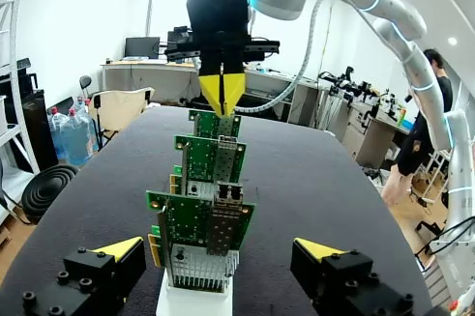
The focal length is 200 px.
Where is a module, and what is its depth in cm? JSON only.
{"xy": [204, 215], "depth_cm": 12.2}
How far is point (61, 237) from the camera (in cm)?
21.5
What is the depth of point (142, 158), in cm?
40.8
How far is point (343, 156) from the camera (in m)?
0.547
